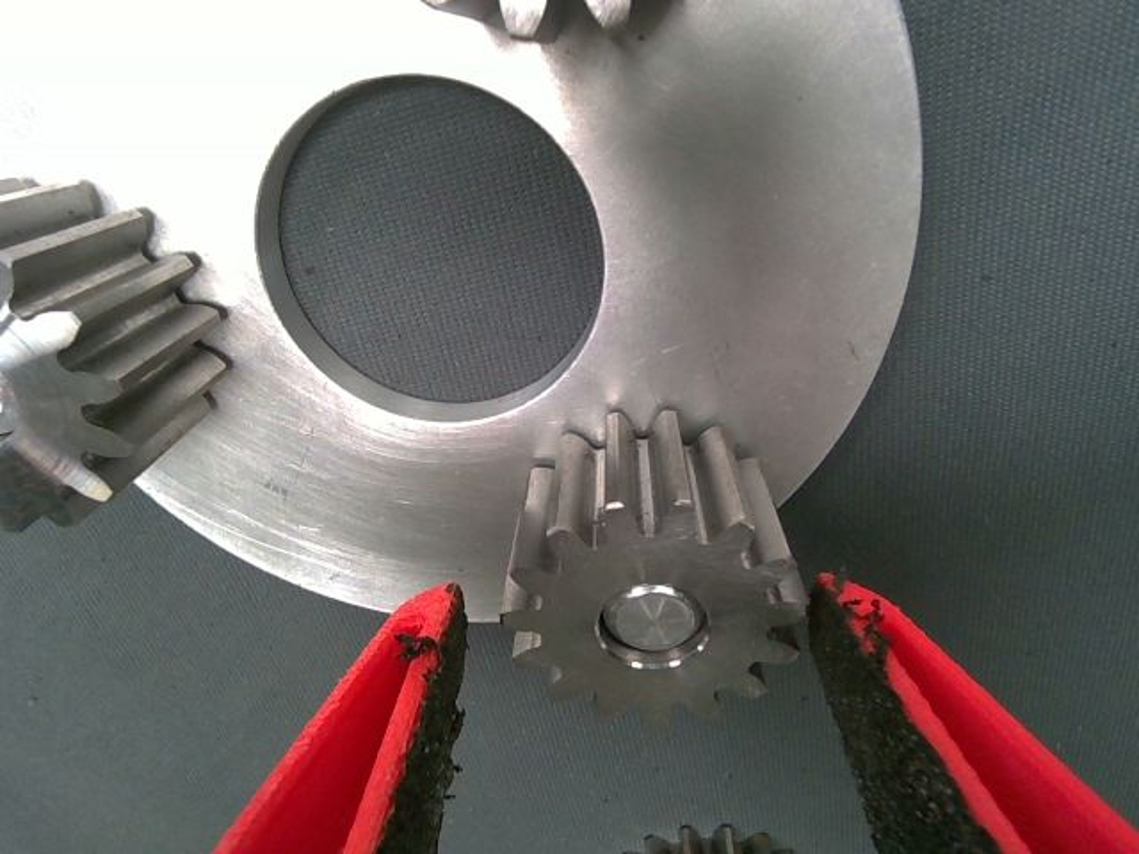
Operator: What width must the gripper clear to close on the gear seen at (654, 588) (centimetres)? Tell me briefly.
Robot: The gear seen at (654, 588) measures 3.6 centimeters across.
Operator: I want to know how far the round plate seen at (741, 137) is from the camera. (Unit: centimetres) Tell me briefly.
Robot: The round plate seen at (741, 137) is at a depth of 8.9 centimeters.
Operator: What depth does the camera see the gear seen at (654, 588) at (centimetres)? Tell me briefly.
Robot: Along the camera's viewing axis, the gear seen at (654, 588) is 8.8 centimeters out.
